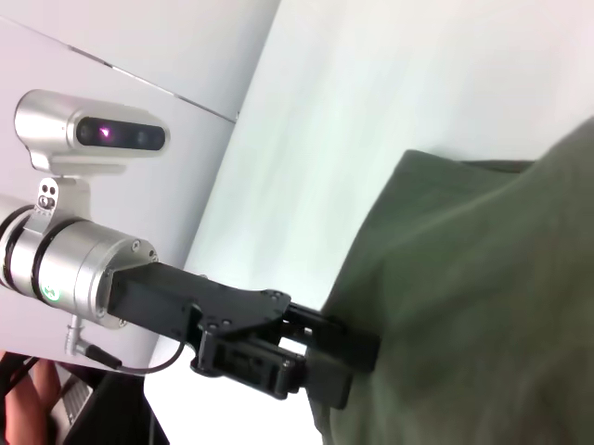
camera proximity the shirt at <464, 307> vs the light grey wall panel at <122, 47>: The shirt
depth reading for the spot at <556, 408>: 25.4 centimetres
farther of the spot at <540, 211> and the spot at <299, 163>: The spot at <299, 163>
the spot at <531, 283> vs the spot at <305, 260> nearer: The spot at <531, 283>
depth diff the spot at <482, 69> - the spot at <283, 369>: 12.2 centimetres
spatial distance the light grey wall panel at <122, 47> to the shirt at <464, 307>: 65.7 centimetres
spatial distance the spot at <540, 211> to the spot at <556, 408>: 9.7 centimetres
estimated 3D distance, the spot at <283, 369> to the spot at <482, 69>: 25.9 centimetres
